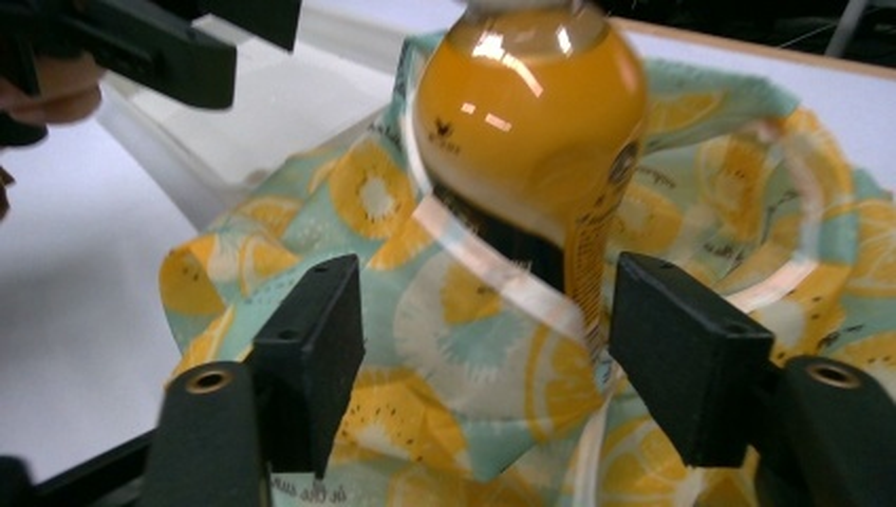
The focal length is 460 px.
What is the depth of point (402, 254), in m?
0.131
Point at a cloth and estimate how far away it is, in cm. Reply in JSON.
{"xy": [465, 317], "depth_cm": 12.8}
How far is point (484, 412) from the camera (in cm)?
13.1
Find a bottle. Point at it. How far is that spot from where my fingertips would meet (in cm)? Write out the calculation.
Where the fingertips would meet: pixel (483, 280), depth ≈ 11.2 cm
Bottle: pixel (529, 117), depth ≈ 9.6 cm
Forward = object depth - fingertip depth = 9.6 - 11.2 = -1.6 cm
Right of the fingertips ≈ 0.8 cm
Down from the fingertips ≈ -3.5 cm
Straight-line distance = √(forward² + right² + down²) = √((-1.6)² + 0.8² + (-3.5)²) = 3.9 cm
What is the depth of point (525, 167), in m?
0.101
